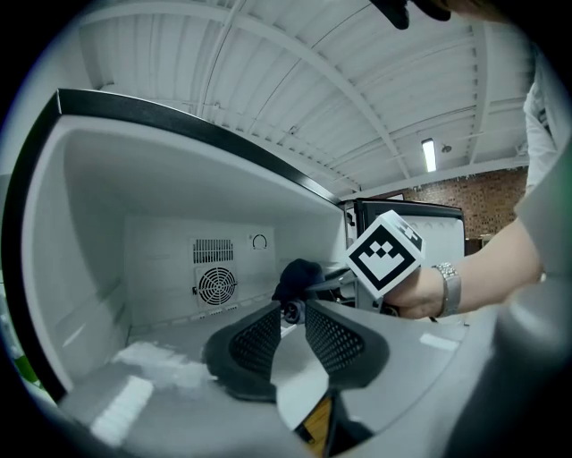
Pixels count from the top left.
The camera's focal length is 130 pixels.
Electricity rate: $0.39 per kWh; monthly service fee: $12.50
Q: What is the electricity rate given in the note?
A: The electricity rate is $0.39 per kWh.
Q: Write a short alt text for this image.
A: A gripper with dark textured jaws reaches toward an open white appliance interior beside a person's arm.
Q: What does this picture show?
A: A wide-angle view from a gripper shows its dark jaws in front of an open, white-lined appliance that looks like a fridge or freezer, with a person's arm and a cube bearing a black-and-white marker nearby.
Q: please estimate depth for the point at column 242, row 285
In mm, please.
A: 302
